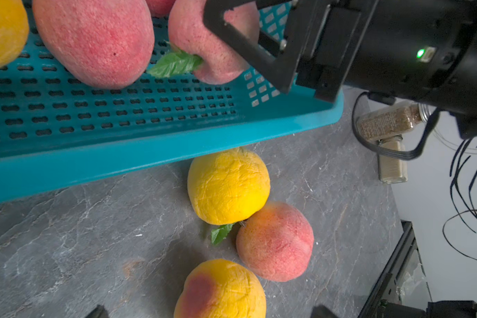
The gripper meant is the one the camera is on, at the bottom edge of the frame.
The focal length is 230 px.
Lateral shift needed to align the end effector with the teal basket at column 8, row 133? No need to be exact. left by 0.14 m
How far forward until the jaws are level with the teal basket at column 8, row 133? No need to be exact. roughly 0.10 m
